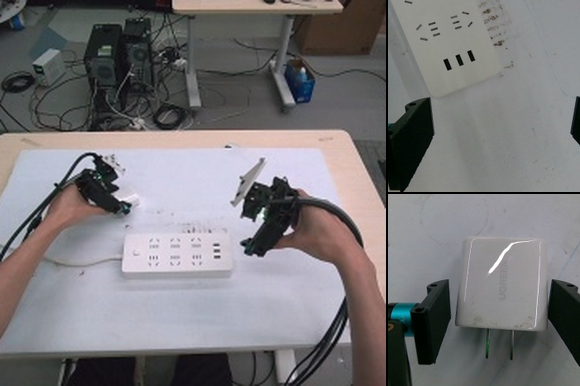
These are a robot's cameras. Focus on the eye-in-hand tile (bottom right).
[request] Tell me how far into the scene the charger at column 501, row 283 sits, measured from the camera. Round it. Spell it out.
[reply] nine centimetres
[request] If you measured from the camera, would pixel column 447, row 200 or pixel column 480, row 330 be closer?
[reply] pixel column 480, row 330
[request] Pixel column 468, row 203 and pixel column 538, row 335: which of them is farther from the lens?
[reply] pixel column 468, row 203
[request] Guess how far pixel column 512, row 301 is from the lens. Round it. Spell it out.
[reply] nine centimetres
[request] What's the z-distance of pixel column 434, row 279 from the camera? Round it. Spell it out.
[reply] twelve centimetres
